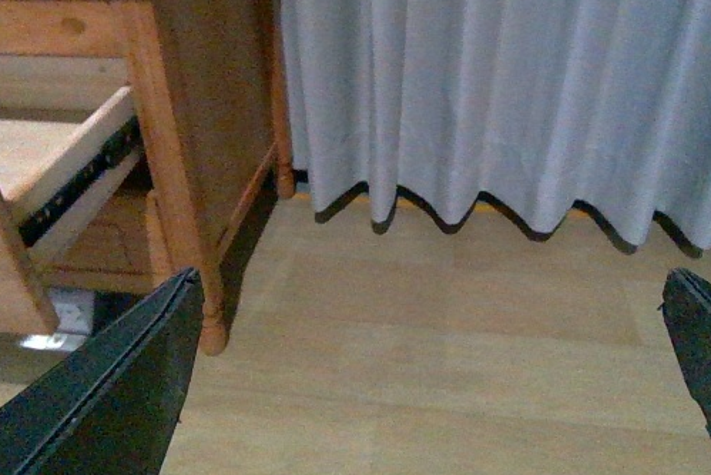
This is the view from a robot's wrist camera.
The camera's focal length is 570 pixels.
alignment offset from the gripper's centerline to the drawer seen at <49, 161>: Left 0.27m, down 0.15m
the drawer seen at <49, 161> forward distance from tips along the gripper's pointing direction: 0.31m
